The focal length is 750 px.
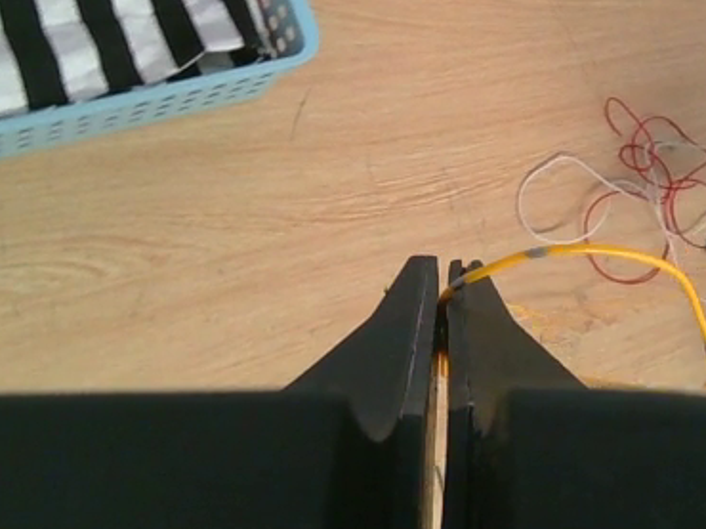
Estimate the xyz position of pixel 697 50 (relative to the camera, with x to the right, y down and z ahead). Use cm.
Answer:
(33.0, -20.4, 66.8)

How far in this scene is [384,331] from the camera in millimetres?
103

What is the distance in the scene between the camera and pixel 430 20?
0.562 m

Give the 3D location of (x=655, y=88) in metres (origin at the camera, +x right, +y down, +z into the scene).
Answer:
(0.273, -0.158, 0.640)

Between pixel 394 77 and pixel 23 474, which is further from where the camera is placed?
pixel 394 77

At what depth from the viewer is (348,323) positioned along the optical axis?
0.500 m

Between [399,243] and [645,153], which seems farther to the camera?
[645,153]

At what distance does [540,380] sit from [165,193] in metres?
0.415

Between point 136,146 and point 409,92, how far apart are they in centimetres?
19.7

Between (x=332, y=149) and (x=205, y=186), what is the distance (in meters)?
0.091

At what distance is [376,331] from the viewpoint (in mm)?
103

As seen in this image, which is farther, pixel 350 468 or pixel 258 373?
pixel 258 373

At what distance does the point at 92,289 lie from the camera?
1.470ft

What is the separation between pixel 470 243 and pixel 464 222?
1.6 centimetres

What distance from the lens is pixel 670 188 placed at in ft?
2.052

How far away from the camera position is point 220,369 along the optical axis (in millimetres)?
467

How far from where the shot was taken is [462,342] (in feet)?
0.321

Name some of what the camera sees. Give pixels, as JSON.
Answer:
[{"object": "short curved yellow strand", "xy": [632, 254]}]
